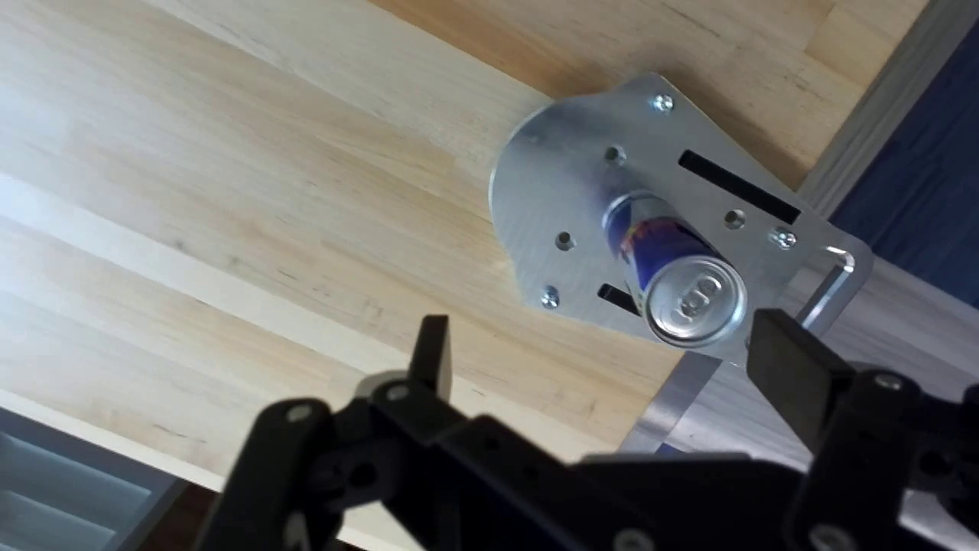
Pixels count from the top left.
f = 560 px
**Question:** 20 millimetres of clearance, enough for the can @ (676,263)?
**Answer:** no

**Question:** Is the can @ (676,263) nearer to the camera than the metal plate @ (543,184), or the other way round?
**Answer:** The can is closer to the camera.

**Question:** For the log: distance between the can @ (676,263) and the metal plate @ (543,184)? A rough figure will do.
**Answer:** Approximately 14 centimetres.

